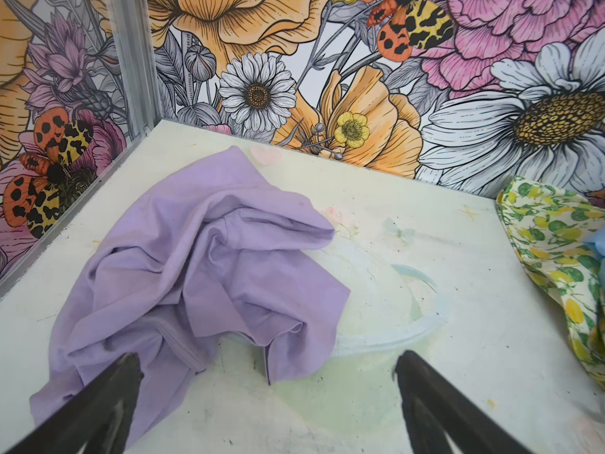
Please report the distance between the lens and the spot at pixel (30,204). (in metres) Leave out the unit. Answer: 0.265
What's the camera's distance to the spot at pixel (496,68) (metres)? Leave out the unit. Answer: 0.391
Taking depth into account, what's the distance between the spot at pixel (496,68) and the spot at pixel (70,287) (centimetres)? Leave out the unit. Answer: 56.9
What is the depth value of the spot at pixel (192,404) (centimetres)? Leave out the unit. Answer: 20.0
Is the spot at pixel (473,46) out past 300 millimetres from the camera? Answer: Yes.
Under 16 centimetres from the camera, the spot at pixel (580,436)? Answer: No.
